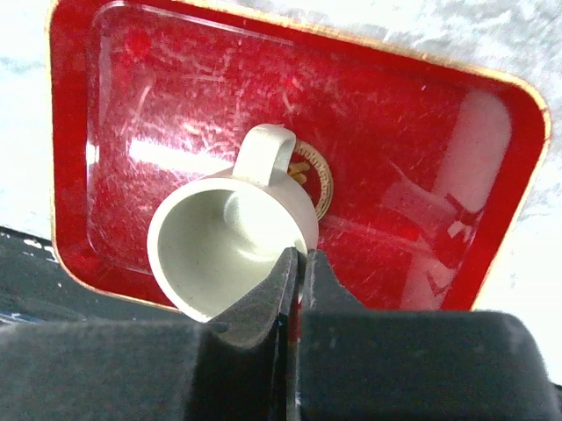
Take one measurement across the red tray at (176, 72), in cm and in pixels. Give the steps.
Physical size ≈ 24.6 cm
Opposite edges: (54, 153), (542, 156)
Size in pixels = sqrt((542 - 54)^2 + (156 - 153)^2) = 488 px
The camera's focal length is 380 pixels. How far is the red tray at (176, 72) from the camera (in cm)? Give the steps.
Distance from the camera = focal length * physical size / size in pixels = 380 * 24.6 / 488 = 19.2 cm
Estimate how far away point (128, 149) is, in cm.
21.1
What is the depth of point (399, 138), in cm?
20.0
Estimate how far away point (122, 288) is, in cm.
22.8
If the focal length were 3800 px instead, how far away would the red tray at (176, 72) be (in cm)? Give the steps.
Distance from the camera = focal length * physical size / size in pixels = 3800 * 24.6 / 488 = 191.6 cm
